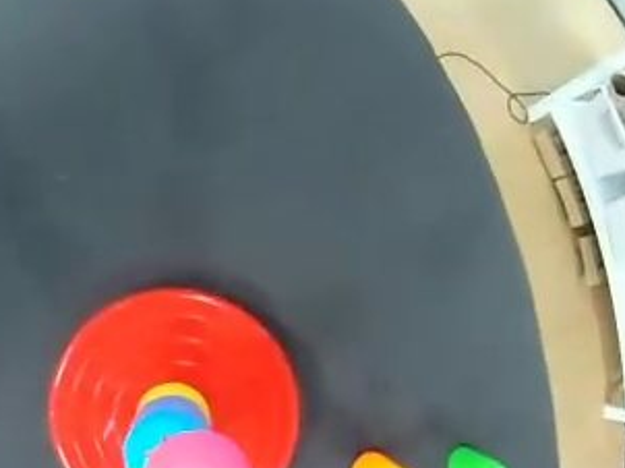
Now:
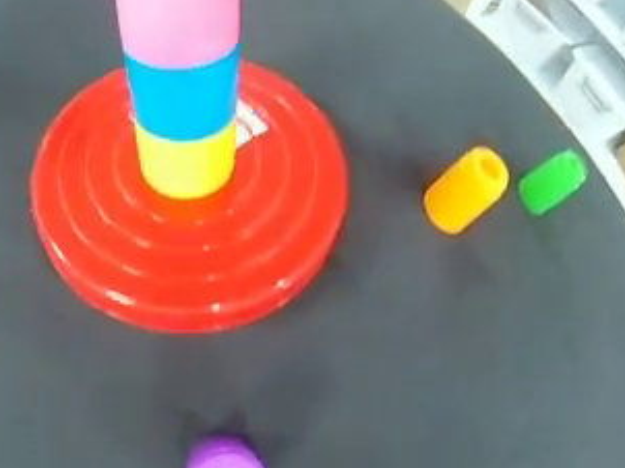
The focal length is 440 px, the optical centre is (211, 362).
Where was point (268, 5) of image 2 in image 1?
[312, 210]
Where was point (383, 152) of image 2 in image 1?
[342, 416]
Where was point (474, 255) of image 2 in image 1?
out of view
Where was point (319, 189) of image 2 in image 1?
[265, 465]
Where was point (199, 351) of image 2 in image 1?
out of view
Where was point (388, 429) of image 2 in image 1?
out of view
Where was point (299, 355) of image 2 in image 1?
out of view
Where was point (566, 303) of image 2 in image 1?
out of view
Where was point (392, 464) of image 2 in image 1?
out of view
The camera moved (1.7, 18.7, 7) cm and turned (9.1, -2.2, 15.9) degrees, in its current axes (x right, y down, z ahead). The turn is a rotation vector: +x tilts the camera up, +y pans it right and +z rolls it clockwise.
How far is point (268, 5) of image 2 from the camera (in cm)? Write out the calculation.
Same point in image 1: (312, 210)
Lens distortion: too large to triangulate
Depth by eye ≈ 24.6 cm
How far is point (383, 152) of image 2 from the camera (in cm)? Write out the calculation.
Same point in image 1: (342, 416)
Lens distortion: too large to triangulate
Depth by eye ≈ 23.2 cm
